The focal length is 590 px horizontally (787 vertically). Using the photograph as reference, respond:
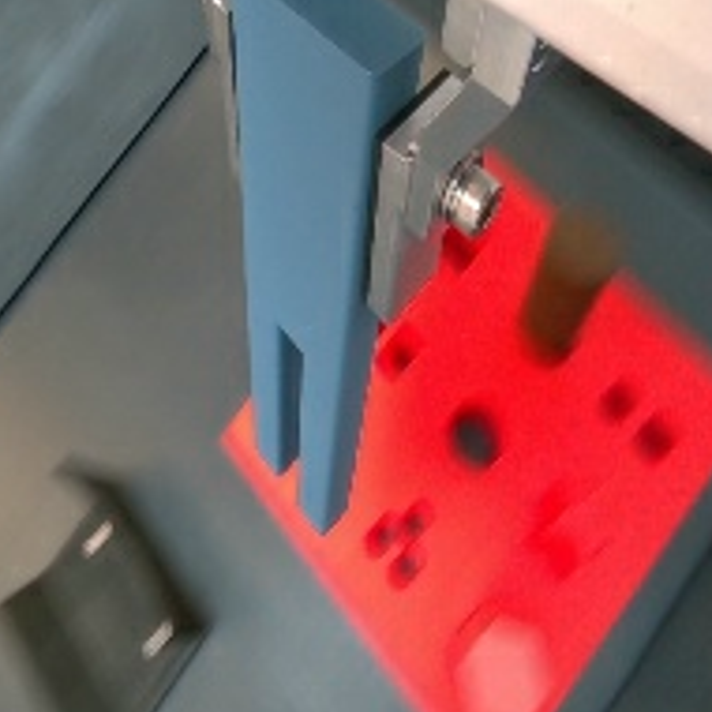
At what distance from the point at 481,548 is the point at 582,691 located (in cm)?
10.1

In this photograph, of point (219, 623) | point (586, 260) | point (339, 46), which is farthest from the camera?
point (219, 623)

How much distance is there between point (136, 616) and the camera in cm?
42.2

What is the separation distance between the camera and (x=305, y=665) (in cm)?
40.9

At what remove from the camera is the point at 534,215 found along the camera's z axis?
403 millimetres

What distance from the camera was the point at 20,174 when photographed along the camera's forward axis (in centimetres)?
47.7

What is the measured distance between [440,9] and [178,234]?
0.27m

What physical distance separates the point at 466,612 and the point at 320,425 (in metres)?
0.21

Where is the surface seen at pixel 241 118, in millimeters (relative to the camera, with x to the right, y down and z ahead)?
(-27, -43, 136)

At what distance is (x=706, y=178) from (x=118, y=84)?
1.541 feet

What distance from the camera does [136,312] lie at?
18.94 inches

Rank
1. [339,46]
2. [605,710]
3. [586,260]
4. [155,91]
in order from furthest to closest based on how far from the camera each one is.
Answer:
1. [155,91]
2. [605,710]
3. [586,260]
4. [339,46]

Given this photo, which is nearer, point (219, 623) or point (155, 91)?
point (219, 623)

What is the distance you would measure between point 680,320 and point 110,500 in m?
0.41

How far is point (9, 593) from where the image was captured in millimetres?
444

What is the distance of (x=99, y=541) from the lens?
434mm

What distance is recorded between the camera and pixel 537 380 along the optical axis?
38.1 cm

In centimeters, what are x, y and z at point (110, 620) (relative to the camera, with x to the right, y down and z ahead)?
(-18.3, 14.8, 42.4)

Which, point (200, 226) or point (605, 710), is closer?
point (605, 710)

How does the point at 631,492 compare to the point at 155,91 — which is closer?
the point at 631,492

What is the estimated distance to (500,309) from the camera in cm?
39.3

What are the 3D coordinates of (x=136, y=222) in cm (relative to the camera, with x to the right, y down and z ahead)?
(-19.4, -8.8, 49.9)

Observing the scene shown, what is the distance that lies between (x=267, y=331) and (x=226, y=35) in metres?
0.07
